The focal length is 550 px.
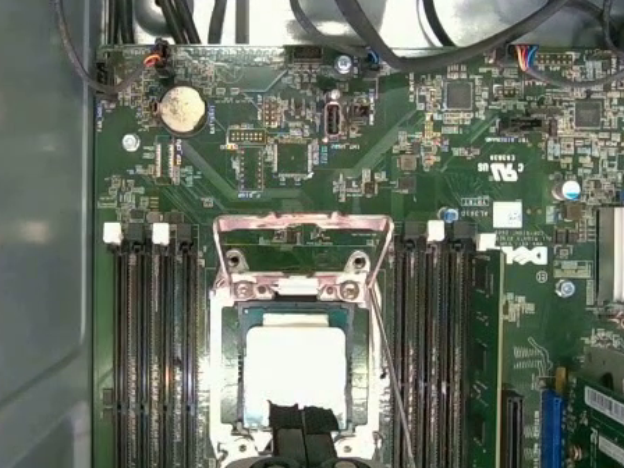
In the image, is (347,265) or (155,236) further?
(347,265)

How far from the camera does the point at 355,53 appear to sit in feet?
0.815

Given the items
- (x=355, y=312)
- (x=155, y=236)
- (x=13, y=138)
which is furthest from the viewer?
(x=355, y=312)

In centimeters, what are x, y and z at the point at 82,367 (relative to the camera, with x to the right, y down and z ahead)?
(-10.1, 5.9, 23.7)

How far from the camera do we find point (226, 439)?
0.248 meters

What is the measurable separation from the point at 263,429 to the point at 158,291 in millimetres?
77

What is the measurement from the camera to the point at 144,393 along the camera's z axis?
9.68 inches

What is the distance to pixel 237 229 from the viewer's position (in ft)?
0.799

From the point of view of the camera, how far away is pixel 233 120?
246 millimetres

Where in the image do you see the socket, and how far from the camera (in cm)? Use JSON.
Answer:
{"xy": [230, 358], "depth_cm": 24.7}

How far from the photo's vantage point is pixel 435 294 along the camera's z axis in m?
0.252

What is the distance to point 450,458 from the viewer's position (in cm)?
25.7

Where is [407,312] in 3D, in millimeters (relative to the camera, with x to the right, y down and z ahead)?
(42, 35, 253)

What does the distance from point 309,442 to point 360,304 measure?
120 mm

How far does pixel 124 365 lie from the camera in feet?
0.804

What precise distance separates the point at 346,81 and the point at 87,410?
0.189m

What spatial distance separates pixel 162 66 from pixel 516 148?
0.530 ft

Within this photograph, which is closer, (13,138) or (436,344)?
(13,138)
